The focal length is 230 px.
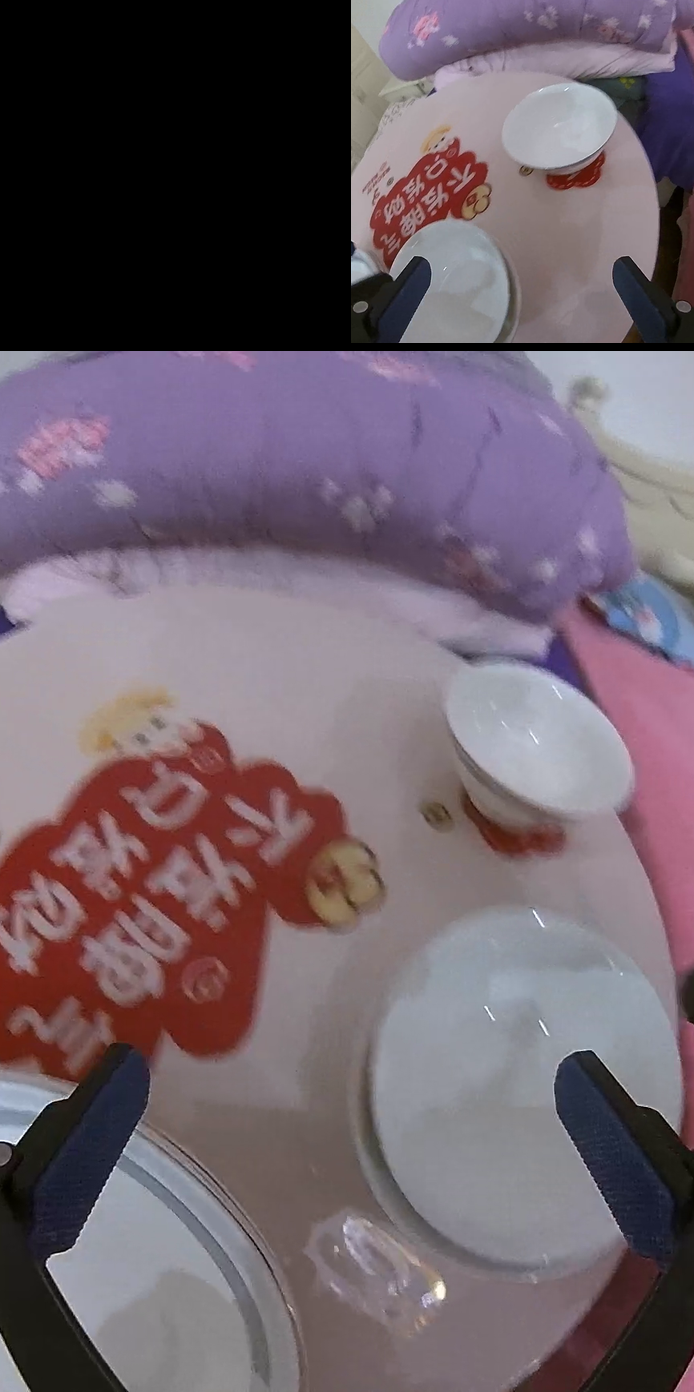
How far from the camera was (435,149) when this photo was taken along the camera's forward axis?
1.185 ft

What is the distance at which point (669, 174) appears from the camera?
0.527 m

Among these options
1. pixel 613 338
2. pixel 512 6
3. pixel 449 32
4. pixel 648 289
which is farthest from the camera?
pixel 449 32

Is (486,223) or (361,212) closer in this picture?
(486,223)

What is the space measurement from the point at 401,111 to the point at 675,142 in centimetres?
149.4

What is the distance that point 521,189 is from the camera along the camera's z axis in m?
0.259

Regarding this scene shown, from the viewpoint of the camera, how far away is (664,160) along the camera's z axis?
0.496 m

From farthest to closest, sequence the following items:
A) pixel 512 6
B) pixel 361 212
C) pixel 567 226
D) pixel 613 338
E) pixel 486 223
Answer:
pixel 512 6
pixel 361 212
pixel 486 223
pixel 567 226
pixel 613 338

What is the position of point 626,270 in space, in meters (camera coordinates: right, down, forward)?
(0.048, 0.044, 0.089)

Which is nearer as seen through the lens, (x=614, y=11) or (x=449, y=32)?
(x=614, y=11)

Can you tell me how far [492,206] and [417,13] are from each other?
2.182ft

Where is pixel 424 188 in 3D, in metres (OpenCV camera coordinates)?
(-0.147, 0.023, 0.317)

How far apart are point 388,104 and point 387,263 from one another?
79.77 inches

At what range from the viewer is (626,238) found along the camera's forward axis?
189 mm

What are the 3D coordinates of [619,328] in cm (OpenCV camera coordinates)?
(8.3, 12.9, 14.6)

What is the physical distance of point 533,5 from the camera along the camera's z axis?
16.27 inches

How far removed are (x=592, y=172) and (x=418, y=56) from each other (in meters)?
0.666

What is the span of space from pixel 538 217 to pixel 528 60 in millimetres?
556

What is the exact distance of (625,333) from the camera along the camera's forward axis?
14.1 centimetres

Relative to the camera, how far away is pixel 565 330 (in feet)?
0.526

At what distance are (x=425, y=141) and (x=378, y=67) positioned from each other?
6.324ft

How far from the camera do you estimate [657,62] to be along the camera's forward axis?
1.518 ft

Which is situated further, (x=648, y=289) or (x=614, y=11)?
(x=614, y=11)
